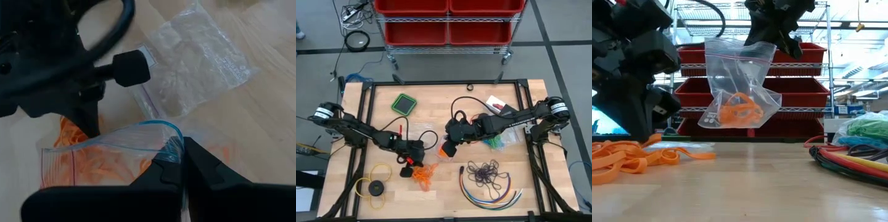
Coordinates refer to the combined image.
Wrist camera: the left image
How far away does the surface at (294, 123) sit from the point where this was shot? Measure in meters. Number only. 0.228
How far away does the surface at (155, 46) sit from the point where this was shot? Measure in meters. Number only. 0.334
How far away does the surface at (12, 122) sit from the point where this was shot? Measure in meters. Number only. 0.382
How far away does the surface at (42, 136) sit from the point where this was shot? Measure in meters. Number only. 0.347
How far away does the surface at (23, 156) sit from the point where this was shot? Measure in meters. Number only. 0.345
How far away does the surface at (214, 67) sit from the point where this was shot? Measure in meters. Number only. 0.286
